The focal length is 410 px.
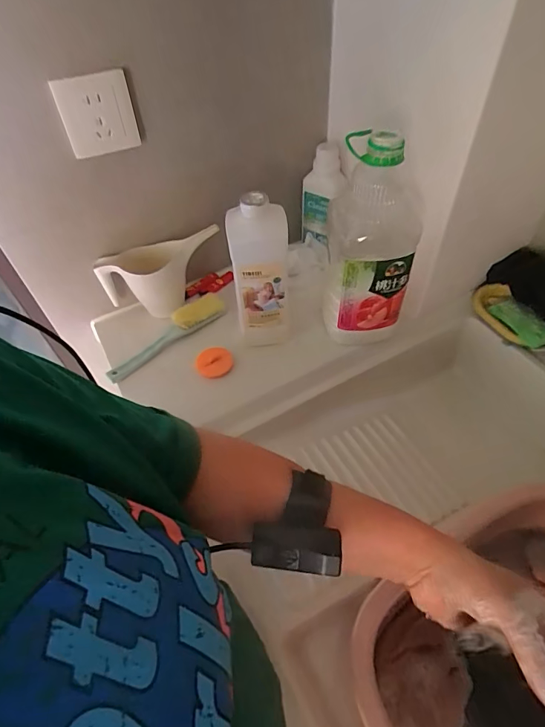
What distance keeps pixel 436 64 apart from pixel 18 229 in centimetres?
57.6

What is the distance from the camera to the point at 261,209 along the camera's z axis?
500mm

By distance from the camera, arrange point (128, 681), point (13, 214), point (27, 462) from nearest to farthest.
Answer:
point (128, 681), point (27, 462), point (13, 214)

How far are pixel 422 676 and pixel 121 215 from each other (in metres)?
0.695

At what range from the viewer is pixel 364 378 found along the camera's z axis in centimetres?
64.3

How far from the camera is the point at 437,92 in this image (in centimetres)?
54.2

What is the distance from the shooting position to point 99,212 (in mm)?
607

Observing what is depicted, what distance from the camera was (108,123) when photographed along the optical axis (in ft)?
1.697

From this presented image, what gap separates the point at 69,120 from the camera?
51.5 cm

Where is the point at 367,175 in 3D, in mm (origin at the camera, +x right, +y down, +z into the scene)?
(109, -215, 471)

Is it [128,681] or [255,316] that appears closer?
[128,681]

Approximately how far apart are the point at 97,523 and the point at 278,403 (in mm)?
396

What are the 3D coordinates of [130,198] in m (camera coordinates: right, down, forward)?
(-0.209, -0.242, 0.607)

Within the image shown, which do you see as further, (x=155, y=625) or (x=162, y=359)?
(x=162, y=359)

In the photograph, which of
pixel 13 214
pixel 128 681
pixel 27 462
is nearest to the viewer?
pixel 128 681

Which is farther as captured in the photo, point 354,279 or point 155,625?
point 354,279

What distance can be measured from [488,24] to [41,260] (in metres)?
0.637

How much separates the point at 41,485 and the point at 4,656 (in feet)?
0.224

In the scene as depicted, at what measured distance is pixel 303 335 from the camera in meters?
0.667

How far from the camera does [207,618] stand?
232 mm

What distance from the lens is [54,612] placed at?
17.5 centimetres

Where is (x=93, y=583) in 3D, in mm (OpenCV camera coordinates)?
(-83, 101, 191)

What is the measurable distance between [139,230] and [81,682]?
589 mm
